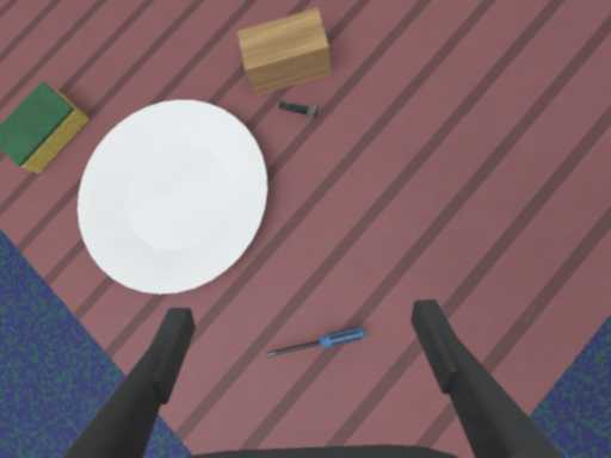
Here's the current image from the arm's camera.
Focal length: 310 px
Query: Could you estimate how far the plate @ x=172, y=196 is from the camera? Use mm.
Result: roughly 363 millimeters
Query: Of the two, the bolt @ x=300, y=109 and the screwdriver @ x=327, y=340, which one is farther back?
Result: the bolt
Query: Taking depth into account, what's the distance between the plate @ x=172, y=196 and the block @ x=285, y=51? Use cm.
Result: roughly 20.2 centimeters
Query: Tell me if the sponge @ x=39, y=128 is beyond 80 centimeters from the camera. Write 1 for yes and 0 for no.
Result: 0
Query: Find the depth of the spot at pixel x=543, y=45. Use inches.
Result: roughly 13.5 inches
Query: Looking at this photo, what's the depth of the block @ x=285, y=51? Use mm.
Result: roughly 330 millimeters
